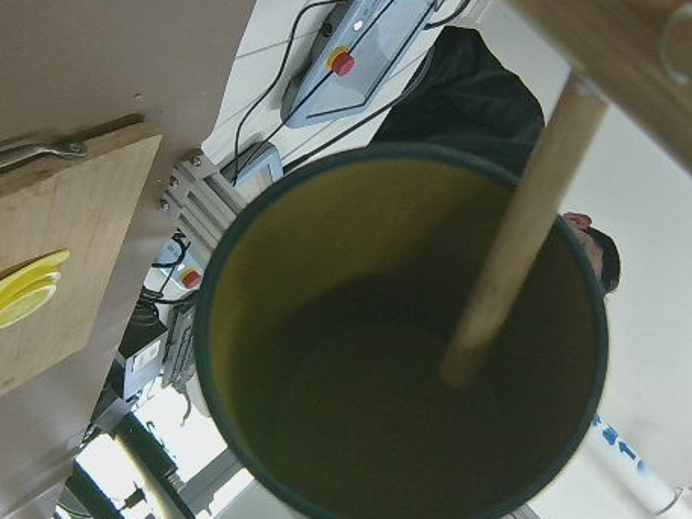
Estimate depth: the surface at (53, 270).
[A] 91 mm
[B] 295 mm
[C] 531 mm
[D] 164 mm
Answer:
C
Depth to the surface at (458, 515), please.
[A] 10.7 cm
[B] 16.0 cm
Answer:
B
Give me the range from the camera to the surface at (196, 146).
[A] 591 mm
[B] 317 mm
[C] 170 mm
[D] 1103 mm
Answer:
A
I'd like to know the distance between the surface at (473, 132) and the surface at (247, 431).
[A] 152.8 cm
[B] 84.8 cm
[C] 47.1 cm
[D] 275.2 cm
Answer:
A
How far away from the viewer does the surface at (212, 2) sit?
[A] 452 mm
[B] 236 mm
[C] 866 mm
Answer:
A
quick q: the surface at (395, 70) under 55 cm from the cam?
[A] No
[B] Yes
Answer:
A
